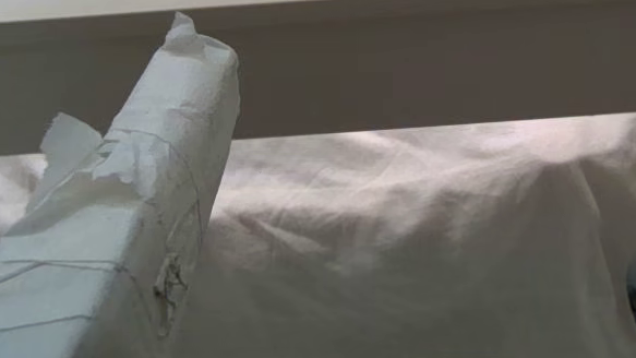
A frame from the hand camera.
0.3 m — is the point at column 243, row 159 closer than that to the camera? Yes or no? No.
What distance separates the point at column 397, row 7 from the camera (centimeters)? ~37 cm.
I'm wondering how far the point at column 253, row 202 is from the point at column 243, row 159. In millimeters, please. ~46 mm.
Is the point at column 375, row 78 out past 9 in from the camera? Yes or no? Yes.
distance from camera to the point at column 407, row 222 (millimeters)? ~683 mm.
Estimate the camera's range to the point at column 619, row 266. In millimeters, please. ~668 mm.
